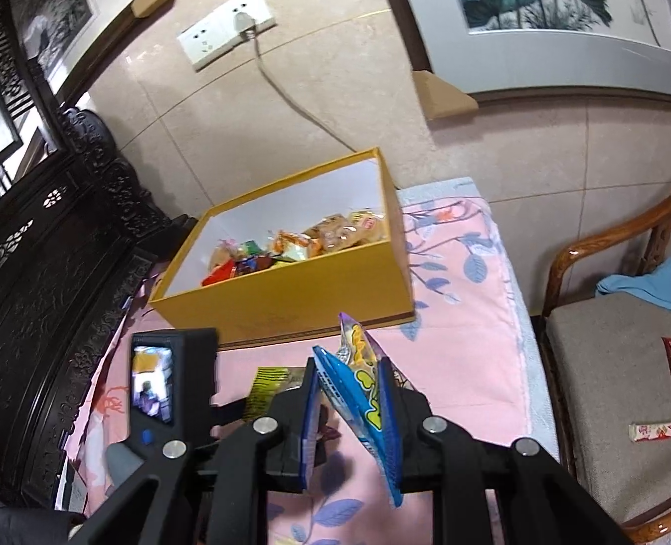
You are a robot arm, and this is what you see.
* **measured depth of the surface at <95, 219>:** 526 millimeters
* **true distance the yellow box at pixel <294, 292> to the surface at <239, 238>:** 295 millimeters
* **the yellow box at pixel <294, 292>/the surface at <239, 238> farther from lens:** The surface at <239, 238>
